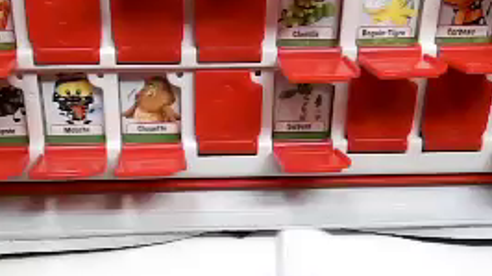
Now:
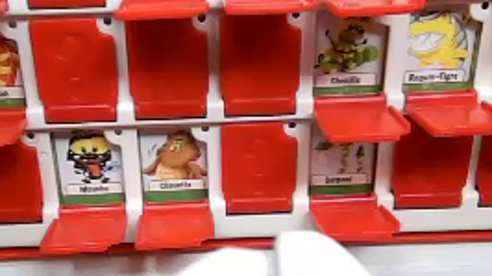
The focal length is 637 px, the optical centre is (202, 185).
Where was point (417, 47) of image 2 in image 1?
[369, 5]
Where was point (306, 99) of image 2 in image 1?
[270, 48]
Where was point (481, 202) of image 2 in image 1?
[425, 148]
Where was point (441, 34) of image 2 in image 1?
out of view
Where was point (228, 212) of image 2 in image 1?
[199, 152]
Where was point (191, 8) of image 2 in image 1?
out of view
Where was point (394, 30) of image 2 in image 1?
out of view
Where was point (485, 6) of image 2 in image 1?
out of view
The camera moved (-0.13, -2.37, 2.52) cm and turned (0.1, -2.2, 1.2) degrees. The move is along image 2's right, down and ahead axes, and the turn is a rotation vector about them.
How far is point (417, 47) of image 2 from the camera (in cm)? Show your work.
In image 1: (369, 5)
Lens distortion: small
With the camera's turn undone = (369, 5) rotated by (-0.1, 2.2, -1.2) degrees = (391, 1)
Shift in y = 1 - 47 = -46 px
Pixels from centre = 1 - 185 = -184 px
Depth = (focal length * move down - pixels from centre * move ahead) / shift = (637 * (-2.37) - (-184) * 2.52) / (-46) = (-1509.69 - (-463.68)) / (-46) = -1046.01 / (-46) = 22.7 cm
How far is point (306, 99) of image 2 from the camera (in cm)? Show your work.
In image 1: (270, 48)
Lens distortion: small
With the camera's turn undone = (270, 48) rotated by (-0.1, 2.2, -1.2) degrees = (292, 47)
Shift in y = 47 - 99 = -52 px
Pixels from centre = 47 - 185 = -138 px
Depth = (focal length * move down - pixels from centre * move ahead) / shift = (637 * (-2.37) - (-138) * 2.52) / (-52) = (-1509.69 - (-347.76)) / (-52) = -1161.93 / (-52) = 22.3 cm
